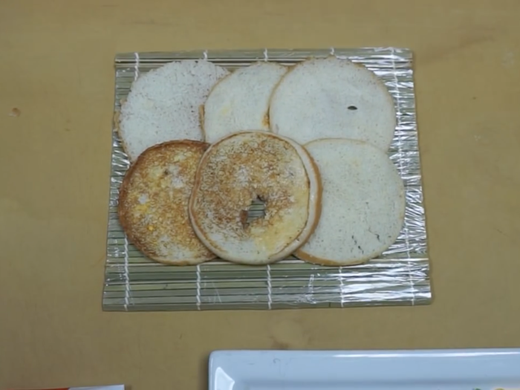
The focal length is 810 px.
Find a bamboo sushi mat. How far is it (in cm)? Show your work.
Pixel: (287, 273)
Edge pixels: (107, 264), (419, 181)
Span in pixels = √((419 - 107)² + (264 - 181)²) = 323 px
Actual span ≈ 24.7 cm
Distance = focal length · actual span / span in pixels = 810 · 24.7 / 323 = 61.9 cm
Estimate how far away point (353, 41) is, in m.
0.696
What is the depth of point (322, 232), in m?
0.611
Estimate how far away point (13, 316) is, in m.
0.615
